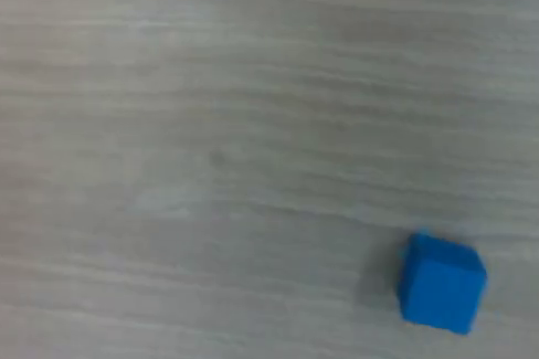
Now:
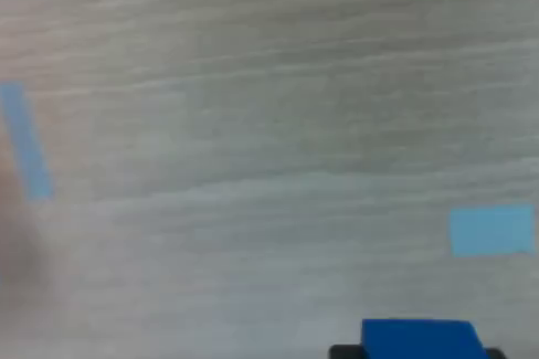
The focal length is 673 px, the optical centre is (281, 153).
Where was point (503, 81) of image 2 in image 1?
[154, 349]
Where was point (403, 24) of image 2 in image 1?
[88, 295]
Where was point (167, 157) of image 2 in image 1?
out of view
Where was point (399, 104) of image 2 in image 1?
[79, 348]
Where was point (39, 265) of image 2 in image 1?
out of view
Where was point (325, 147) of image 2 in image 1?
out of view
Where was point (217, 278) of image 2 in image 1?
out of view
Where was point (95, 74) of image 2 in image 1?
out of view
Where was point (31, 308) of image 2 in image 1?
out of view
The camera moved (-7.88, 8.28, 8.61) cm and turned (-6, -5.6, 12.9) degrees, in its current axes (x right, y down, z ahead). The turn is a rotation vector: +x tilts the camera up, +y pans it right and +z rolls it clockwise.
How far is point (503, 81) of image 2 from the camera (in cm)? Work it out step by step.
Match in image 1: (154, 349)
Lens distortion: small
Corrected for the turn = (154, 349) rotated by (6, 5.6, -12.9) degrees = (260, 289)
Parallax in x = 260 − 503 = -243 px
Pixels from centre = 260 − 281 = -21 px
Depth = (focal length × move right − pixels from centre × move ahead) ÷ parallax = (673 × (-7.88) − (-21) × 8.61) ÷ (-243) = (-5303.24 − (-180.81)) ÷ (-243) = -5122.43 ÷ (-243) = 21.1 cm
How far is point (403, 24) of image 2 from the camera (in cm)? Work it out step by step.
Match in image 1: (88, 295)
Lens distortion: small
Corrected for the turn = (88, 295) rotated by (6, 5.6, -12.9) degrees = (187, 252)
Parallax in y = 252 − 24 = 228 px
Pixels from centre = 252 − 153 = 99 px
Depth = (focal length × move down − pixels from centre × move ahead) ÷ parallax = (673 × 8.28 − 99 × 8.61) ÷ 228 = (5572.44 − 852.39) ÷ 228 = 4720.05 ÷ 228 = 20.7 cm
